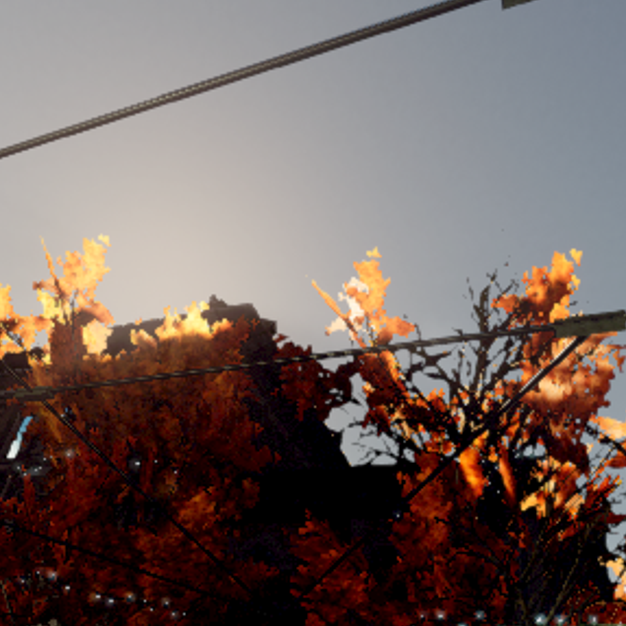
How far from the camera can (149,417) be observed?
915 cm

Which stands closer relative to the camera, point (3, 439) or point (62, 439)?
point (62, 439)

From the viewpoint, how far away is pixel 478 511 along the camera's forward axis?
8297 millimetres

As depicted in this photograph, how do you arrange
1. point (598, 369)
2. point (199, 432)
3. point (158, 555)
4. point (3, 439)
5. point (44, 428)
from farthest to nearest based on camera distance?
point (3, 439)
point (44, 428)
point (199, 432)
point (158, 555)
point (598, 369)

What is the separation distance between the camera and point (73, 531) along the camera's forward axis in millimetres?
7563

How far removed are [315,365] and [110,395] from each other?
281 cm

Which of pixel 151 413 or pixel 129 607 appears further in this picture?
pixel 151 413

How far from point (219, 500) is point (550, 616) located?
463 cm

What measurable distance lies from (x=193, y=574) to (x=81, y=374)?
3187 millimetres

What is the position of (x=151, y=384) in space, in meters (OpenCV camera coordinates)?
(-2.20, 1.03, 9.32)

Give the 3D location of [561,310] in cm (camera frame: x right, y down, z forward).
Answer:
(308, 6, 898)

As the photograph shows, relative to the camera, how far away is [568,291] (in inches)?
339

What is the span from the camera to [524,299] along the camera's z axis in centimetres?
846

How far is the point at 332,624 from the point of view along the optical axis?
252 inches

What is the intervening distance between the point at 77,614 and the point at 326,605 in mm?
3514

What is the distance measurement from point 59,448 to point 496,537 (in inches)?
228

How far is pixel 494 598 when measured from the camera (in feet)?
22.1

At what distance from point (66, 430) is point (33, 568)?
209 cm

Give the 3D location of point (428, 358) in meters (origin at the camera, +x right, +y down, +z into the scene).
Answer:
(1.30, 0.59, 8.06)

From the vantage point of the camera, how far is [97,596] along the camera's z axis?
310 inches

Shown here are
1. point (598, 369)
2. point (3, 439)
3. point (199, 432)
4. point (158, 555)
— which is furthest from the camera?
point (3, 439)

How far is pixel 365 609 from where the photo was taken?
637 centimetres

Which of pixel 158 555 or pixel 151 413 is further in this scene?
pixel 151 413
